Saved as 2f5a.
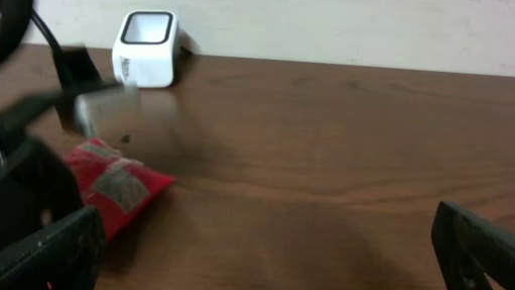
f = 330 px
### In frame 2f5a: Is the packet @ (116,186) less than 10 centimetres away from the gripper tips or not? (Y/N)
N

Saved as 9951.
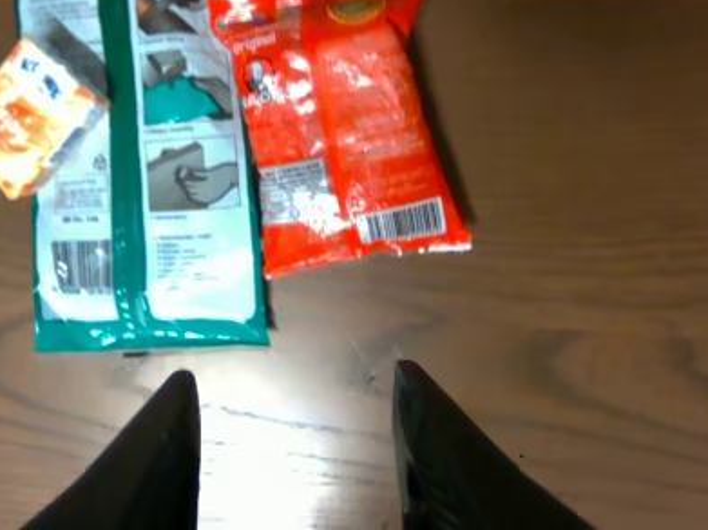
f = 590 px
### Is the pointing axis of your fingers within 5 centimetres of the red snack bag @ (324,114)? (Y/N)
Y

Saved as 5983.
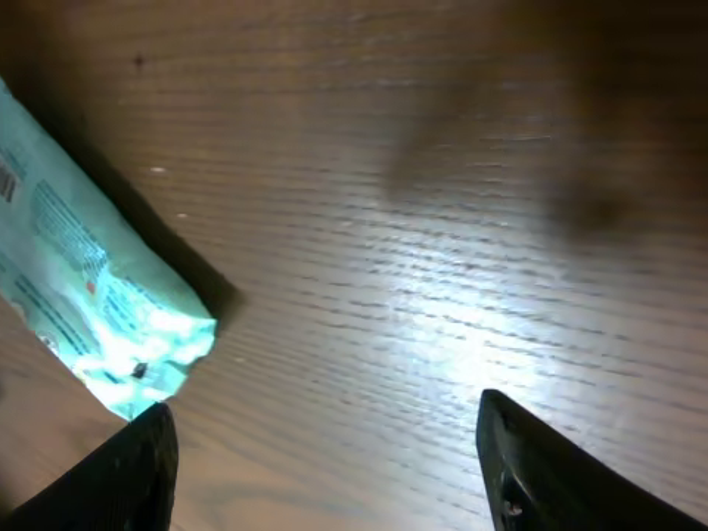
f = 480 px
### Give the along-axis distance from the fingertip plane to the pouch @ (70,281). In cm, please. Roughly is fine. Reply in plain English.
The forward distance from the fingertips along the gripper's axis to the pouch @ (70,281) is 9 centimetres.

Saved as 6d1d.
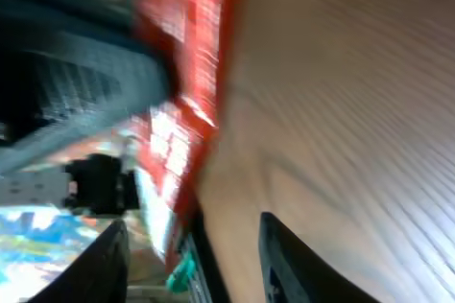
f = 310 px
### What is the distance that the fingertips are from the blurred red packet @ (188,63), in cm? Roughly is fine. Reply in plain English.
Right now, the blurred red packet @ (188,63) is 5 centimetres from the gripper tips.

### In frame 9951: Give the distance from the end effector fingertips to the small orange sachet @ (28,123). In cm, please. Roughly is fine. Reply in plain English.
The small orange sachet @ (28,123) sits 26 centimetres from the gripper's fingertips.

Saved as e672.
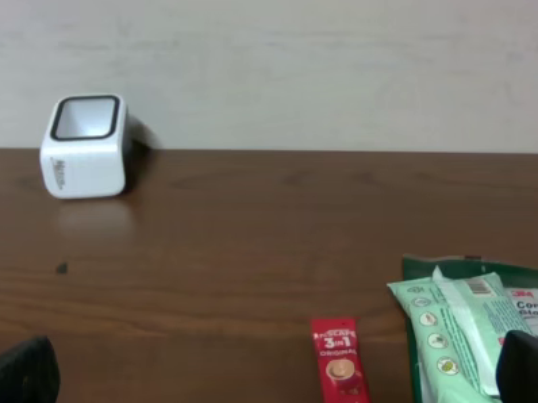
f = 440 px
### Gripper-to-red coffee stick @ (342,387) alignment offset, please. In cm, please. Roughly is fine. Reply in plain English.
Lining up the fingers on the red coffee stick @ (342,387) means moving them 4 centimetres right and 14 centimetres down.

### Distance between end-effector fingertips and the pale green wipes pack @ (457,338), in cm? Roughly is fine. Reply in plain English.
The distance separating the pale green wipes pack @ (457,338) from the fingertips is 23 centimetres.

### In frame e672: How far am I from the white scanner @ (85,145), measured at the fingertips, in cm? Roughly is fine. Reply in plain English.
The straight-line distance between the gripper tips and the white scanner @ (85,145) is 44 centimetres.

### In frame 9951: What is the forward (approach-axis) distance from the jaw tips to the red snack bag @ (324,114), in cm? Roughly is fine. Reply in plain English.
In the gripper's forward direction, the gap from the tips to the red snack bag @ (324,114) measures 21 centimetres.

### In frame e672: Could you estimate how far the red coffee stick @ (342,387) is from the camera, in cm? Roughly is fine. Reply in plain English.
The estimated depth of the red coffee stick @ (342,387) from the camera is 27 centimetres.

